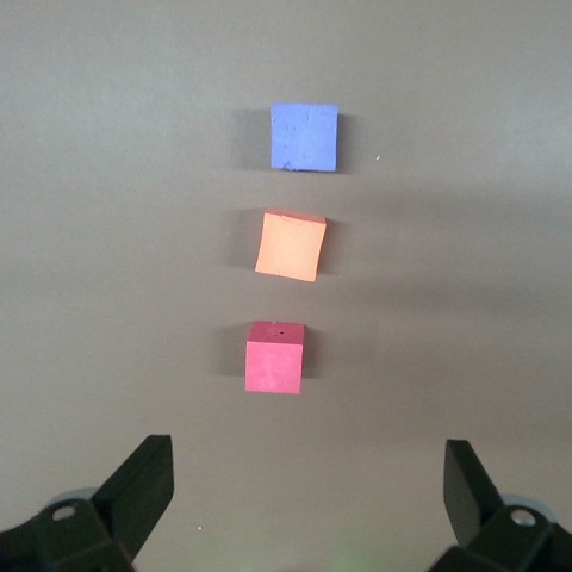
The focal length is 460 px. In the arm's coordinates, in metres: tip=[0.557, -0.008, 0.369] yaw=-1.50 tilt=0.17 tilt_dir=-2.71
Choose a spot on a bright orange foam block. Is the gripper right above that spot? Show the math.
Bright orange foam block: at (293, 235)
Going straight down, the gripper lands at: (309, 276)
Gap right in the picture ≈ -0.014 m
Gap up in the picture ≈ 0.042 m
Picture right, in the arm's axes = (cos(yaw), sin(yaw)) = (cos(-1.50), sin(-1.50)) = (0.071, -0.997)
Picture up, in the arm's axes = (-sin(yaw), cos(yaw)) = (0.997, 0.071)
Move = gap right · picture right + gap up · picture up = -0.014 · (0.071, -0.997) + 0.042 · (0.997, 0.071) = (0.041, 0.017) m
New position = tip + move = (0.557, -0.008) + (0.041, 0.017) = (0.598, 0.009) m
Length of the move = √(0.041² + 0.017²) = 0.044 m
Lined up (within 0.02 m)? 0.044 ≥ 0.02, so no
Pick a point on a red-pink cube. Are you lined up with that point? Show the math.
Red-pink cube: at (275, 342)
Going straight down, the gripper lands at: (309, 276)
Gap right in the picture ≈ -0.038 m
Gap up in the picture ≈ -0.071 m
Picture right, in the arm's axes = (cos(yaw), sin(yaw)) = (cos(-1.50), sin(-1.50)) = (0.071, -0.997)
Picture up, in the arm's axes = (-sin(yaw), cos(yaw)) = (0.997, 0.071)
Move = gap right · picture right + gap up · picture up = -0.038 · (0.071, -0.997) + (-0.071) · (0.997, 0.071) = (-0.073, 0.033) m
New position = tip + move = (0.557, -0.008) + (-0.073, 0.033) = (0.484, 0.025) m
Length of the move = √((-0.073)² + 0.033²) = 0.080 m
Lined up (within 0.02 m)? 0.080 ≥ 0.02, so no
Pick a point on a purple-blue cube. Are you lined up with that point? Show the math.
Purple-blue cube: at (304, 128)
Going straight down, the gripper lands at: (309, 276)
Gap right in the picture ≈ 0.000 m
Gap up in the picture ≈ 0.143 m
Picture right, in the arm's axes = (cos(yaw), sin(yaw)) = (cos(-1.50), sin(-1.50)) = (0.071, -0.997)
Picture up, in the arm's axes = (-sin(yaw), cos(yaw)) = (0.997, 0.071)
Move = gap right · picture right + gap up · picture up = 0.000 · (0.071, -0.997) + 0.143 · (0.997, 0.071) = (0.143, 0.010) m
New position = tip + move = (0.557, -0.008) + (0.143, 0.010) = (0.700, 0.002) m
Length of the move = √(0.143² + 0.010²) = 0.143 m
Lined up (within 0.02 m)? 0.143 ≥ 0.02, so no
